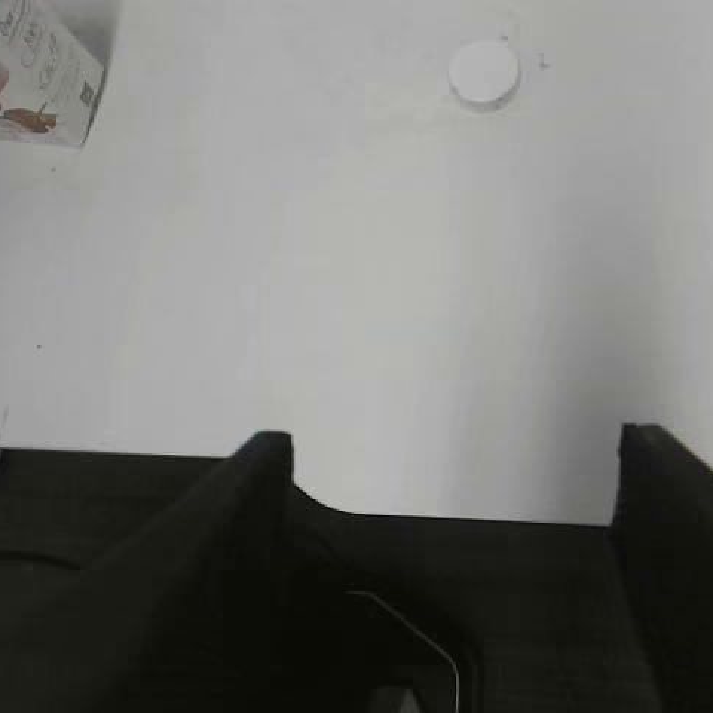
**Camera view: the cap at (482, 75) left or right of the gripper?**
right

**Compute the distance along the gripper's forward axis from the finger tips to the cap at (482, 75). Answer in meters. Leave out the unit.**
0.335

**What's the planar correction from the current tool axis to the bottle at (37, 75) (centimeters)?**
20.5 to the left, then 3.7 up

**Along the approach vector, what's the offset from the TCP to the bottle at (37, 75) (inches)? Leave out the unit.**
11.6

